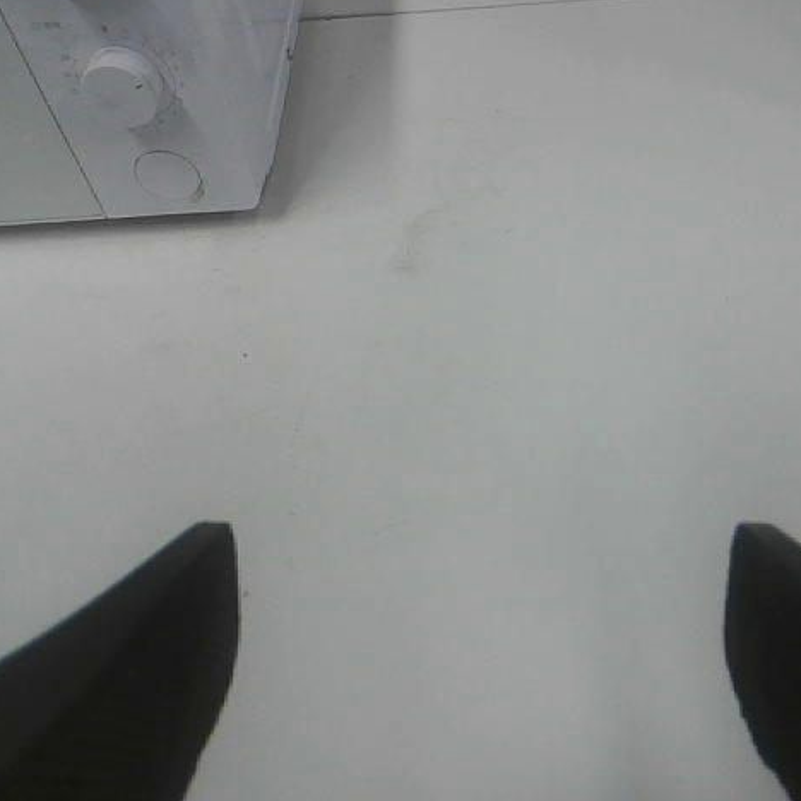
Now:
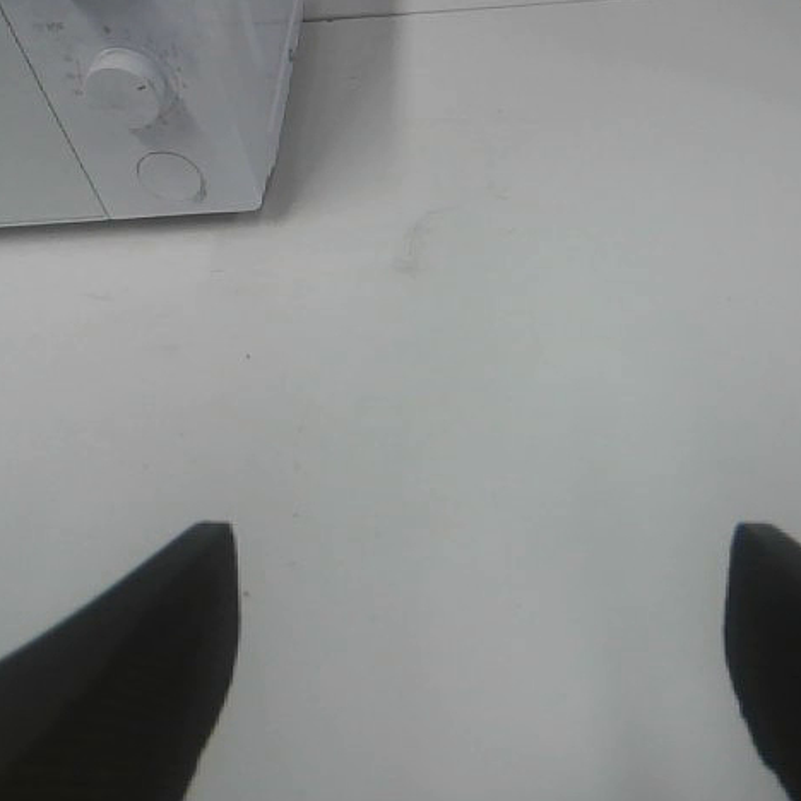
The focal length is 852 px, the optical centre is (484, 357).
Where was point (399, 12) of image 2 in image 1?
[397, 11]
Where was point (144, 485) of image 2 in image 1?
[142, 485]
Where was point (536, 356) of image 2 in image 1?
[535, 356]
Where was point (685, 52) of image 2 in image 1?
[684, 51]
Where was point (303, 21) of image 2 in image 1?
[301, 20]
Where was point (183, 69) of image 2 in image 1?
[181, 68]
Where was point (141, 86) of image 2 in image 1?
[138, 85]
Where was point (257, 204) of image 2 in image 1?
[255, 203]
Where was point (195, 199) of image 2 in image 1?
[193, 198]
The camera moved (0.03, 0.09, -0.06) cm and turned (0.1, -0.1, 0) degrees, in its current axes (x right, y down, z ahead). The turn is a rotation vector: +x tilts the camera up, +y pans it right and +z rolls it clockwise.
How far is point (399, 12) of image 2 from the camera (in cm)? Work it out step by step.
In image 1: (397, 11)
Lens distortion: small
Without the rotation = (397, 11) rotated by (-0.1, 0.1, 0) degrees = (399, 13)
Parallax in y = 13 - 12 = 1 px, too small to triangulate
Depth by eye ≈ 69.3 cm
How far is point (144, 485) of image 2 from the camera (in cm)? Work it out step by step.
In image 1: (142, 485)
Lens distortion: small
Without the rotation = (142, 485) rotated by (-0.1, 0.1, 0) degrees = (144, 486)
Parallax in y = 486 - 485 = 1 px, too small to triangulate
Depth by eye ≈ 41.4 cm
